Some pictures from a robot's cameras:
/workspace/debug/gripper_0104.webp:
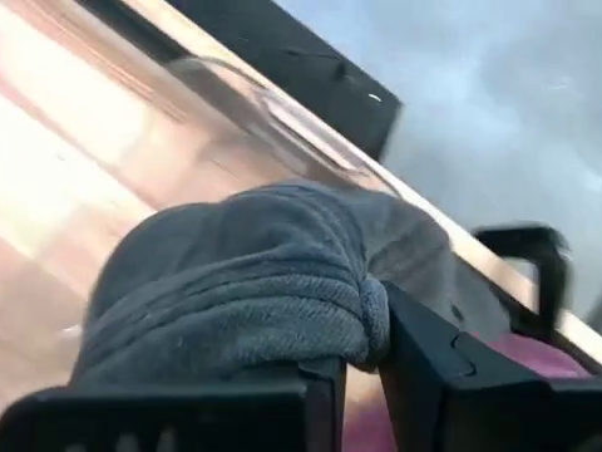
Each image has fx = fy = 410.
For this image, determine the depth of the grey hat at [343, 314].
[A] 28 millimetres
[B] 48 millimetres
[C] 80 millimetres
C
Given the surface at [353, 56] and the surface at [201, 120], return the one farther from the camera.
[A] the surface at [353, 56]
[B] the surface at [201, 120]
A
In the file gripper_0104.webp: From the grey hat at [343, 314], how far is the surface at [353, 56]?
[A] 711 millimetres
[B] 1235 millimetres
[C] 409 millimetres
B
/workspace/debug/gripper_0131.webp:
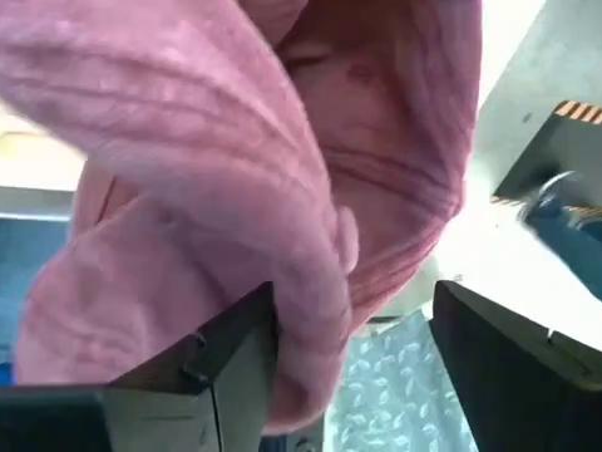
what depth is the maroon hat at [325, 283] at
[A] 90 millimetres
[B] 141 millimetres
A
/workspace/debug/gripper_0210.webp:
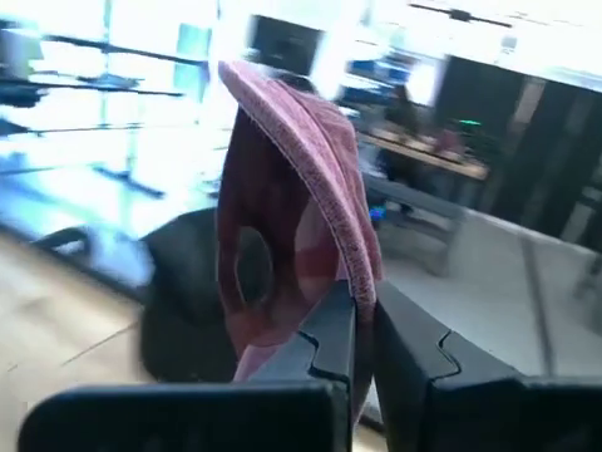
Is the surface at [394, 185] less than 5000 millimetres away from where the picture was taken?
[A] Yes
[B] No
A
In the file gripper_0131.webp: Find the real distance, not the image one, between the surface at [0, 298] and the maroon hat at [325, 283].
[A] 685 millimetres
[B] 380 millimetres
A
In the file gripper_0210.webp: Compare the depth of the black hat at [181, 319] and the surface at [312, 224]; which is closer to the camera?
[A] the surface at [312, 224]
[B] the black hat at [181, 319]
A
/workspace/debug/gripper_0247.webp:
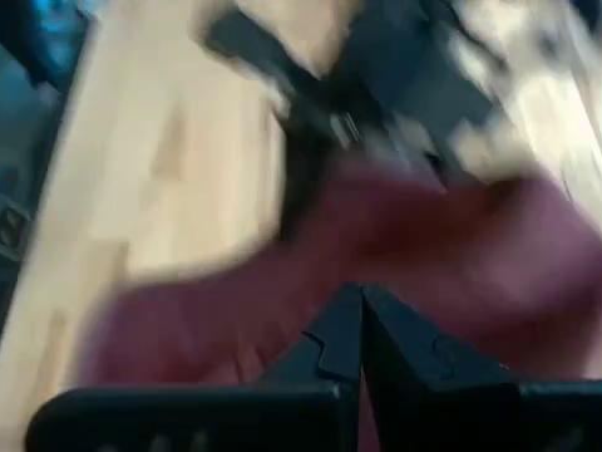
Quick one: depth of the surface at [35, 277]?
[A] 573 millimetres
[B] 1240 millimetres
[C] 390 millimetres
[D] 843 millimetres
C
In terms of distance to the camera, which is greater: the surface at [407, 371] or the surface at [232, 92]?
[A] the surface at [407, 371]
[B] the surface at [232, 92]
B
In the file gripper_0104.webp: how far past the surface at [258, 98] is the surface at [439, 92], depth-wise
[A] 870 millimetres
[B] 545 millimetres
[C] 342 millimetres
A
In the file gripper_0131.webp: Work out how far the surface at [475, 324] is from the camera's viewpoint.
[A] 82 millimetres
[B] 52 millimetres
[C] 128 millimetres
A
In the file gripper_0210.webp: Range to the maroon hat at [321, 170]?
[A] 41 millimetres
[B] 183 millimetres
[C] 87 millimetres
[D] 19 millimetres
C
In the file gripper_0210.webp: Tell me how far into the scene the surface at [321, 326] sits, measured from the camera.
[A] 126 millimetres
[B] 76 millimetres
B
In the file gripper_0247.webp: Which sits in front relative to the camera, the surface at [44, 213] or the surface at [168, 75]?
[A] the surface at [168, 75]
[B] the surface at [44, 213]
B
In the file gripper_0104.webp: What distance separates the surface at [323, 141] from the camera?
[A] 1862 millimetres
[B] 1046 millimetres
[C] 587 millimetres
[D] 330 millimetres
D
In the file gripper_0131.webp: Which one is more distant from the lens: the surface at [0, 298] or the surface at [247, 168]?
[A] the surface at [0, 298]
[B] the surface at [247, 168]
A
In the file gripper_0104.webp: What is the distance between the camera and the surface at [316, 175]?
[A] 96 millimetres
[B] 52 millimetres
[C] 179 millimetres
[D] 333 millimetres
D
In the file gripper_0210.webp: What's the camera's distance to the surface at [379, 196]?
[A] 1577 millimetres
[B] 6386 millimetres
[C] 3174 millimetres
C
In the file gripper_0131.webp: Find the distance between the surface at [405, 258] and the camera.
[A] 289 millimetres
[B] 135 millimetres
B
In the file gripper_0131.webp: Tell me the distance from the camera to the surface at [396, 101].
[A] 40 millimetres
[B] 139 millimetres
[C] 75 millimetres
B
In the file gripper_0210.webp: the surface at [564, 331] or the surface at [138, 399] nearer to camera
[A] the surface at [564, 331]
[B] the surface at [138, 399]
B
